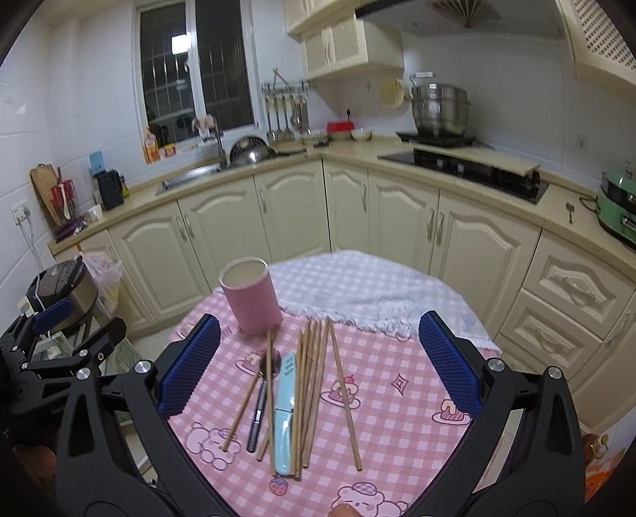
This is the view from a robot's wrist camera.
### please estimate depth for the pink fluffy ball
I don't see a pink fluffy ball.

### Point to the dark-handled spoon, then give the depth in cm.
<260, 401>, 28.0 cm

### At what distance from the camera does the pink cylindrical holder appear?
34.7 cm

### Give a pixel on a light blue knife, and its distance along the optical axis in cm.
<285, 413>, 25.5 cm

